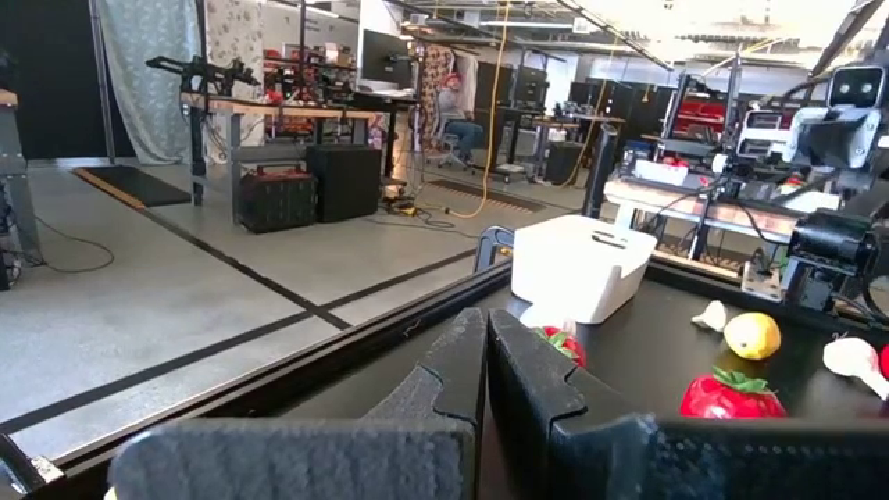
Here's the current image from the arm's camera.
- If you covered the half of the photo that doesn't show the part of the white basket located at <581, 257>, which half would stay visible, right or left?
= right
- The white basket located at <581, 257> sits toward which compass direction, east or west, if this photo was taken with the camera level and looking north?
= east
